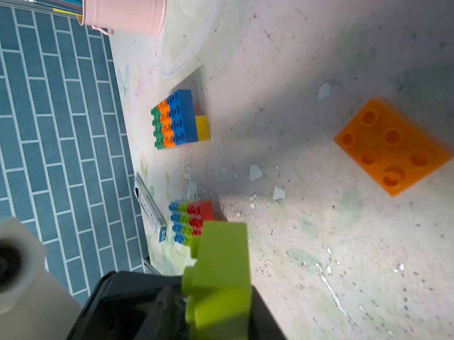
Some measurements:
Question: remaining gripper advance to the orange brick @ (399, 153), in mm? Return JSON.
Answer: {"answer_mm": 49}

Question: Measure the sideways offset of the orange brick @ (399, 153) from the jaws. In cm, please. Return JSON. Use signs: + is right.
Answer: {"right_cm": 10.8}

